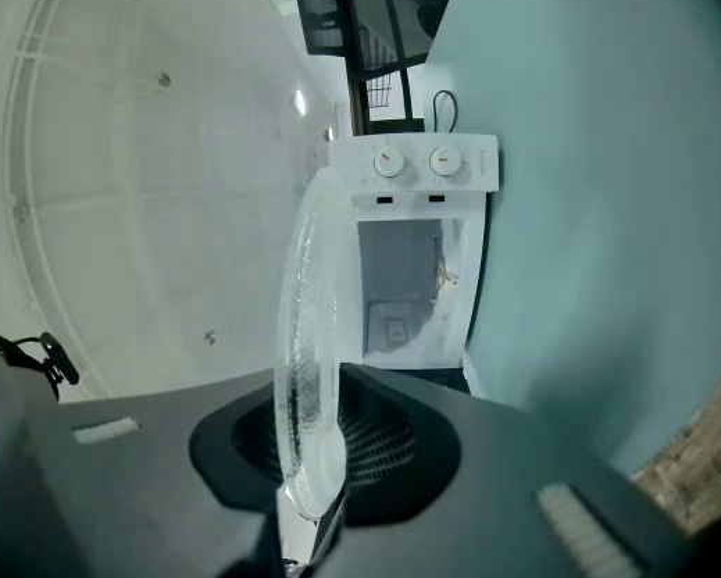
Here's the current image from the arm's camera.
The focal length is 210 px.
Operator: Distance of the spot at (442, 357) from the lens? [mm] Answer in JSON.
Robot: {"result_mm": 444}
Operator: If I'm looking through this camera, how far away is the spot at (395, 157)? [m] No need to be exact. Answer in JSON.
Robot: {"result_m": 0.25}
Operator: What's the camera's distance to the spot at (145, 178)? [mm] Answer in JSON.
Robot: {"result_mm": 1414}
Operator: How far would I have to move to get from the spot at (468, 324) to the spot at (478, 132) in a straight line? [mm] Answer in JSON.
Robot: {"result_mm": 373}
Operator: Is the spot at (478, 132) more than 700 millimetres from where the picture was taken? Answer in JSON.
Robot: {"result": false}
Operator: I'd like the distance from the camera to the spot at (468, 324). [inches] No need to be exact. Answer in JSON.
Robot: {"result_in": 16}
